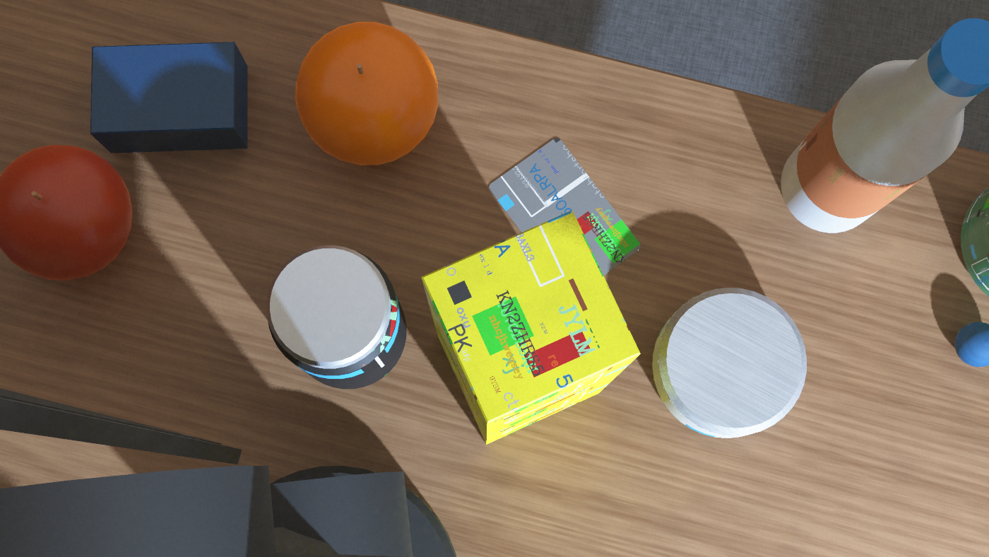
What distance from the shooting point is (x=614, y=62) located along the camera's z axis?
0.78 metres

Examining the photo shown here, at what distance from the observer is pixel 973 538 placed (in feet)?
2.39

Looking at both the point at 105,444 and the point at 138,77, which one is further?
the point at 138,77

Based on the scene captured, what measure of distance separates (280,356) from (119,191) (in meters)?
0.13

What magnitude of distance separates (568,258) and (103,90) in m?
0.33

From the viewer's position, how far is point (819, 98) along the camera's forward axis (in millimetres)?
1404

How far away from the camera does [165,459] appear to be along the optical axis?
73.2 cm

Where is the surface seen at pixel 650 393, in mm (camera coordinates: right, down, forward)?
(93, 68, 741)

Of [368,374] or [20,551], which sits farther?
[368,374]

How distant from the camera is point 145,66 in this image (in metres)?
0.73

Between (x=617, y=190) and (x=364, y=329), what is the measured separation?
0.673 feet

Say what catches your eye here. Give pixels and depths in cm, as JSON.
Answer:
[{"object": "jar", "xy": [336, 317], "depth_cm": 63.8}, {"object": "card", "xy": [561, 192], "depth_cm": 76.1}]

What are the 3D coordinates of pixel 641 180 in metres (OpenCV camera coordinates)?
(0.090, -0.060, 0.764)

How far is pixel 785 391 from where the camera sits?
2.320 ft

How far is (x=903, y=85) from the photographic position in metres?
0.58

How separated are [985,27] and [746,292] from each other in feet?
0.73

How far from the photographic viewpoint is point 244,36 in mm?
778

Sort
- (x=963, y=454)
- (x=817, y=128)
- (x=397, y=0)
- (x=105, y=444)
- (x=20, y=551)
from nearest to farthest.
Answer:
(x=20, y=551) < (x=105, y=444) < (x=817, y=128) < (x=963, y=454) < (x=397, y=0)
